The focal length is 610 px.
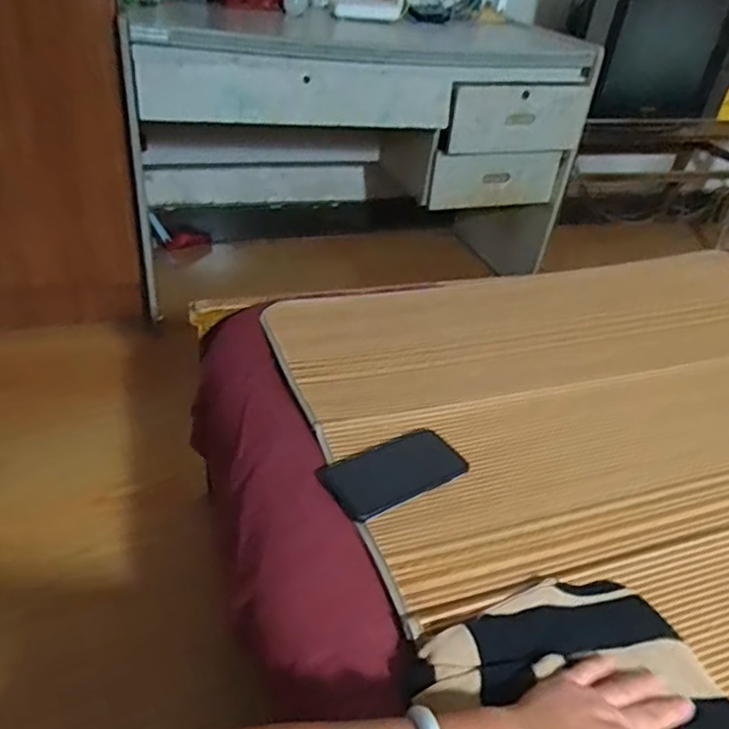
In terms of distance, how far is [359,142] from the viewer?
1811 millimetres

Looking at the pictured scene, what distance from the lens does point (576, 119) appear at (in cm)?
153.6

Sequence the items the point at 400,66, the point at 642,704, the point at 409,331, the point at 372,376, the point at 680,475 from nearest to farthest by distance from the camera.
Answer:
the point at 642,704, the point at 680,475, the point at 372,376, the point at 409,331, the point at 400,66

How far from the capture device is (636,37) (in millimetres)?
1710

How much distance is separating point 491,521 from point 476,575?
0.07m

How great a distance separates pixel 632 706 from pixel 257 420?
1.576 ft

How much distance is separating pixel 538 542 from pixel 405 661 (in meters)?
0.20

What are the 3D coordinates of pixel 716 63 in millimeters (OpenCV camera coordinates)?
(1020, -873, 1759)

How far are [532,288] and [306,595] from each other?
71.0 centimetres

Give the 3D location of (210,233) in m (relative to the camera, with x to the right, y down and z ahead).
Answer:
(-0.499, -0.426, 1.967)

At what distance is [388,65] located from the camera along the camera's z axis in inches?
51.33

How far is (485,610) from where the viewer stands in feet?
1.77

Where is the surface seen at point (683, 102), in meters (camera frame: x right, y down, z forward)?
(0.963, -0.789, 1.830)

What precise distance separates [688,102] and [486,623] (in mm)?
1859

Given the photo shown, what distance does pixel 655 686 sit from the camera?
498 millimetres

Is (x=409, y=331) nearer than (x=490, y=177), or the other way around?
(x=409, y=331)

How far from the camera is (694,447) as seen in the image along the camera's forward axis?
0.74 meters

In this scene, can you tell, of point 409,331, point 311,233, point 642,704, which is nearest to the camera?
point 642,704

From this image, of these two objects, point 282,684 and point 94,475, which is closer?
point 282,684

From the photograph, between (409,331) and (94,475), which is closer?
(409,331)

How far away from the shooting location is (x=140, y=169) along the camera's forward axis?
1.76 m

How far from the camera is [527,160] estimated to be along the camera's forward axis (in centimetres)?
158.4

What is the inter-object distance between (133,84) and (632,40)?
4.569 ft
